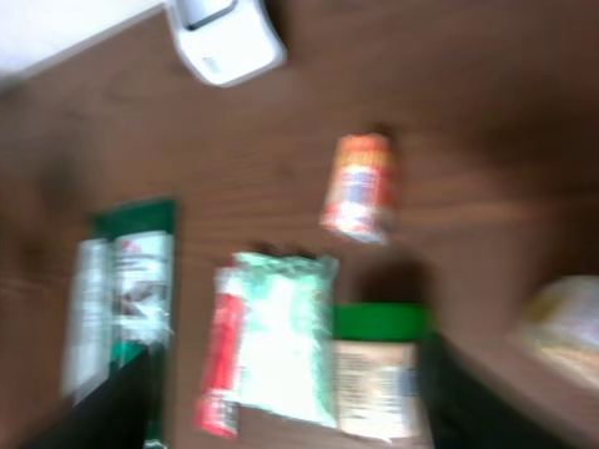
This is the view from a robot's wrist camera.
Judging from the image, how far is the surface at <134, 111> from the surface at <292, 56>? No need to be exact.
Approximately 0.22 m.
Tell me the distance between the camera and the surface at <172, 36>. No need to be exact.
Approximately 0.50 m.
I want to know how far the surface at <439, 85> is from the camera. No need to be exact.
Approximately 0.34 m.
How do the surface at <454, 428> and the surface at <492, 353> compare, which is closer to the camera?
The surface at <454, 428>.
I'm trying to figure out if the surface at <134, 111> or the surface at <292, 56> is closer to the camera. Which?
The surface at <292, 56>.
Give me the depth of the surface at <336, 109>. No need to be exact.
Approximately 0.38 m.
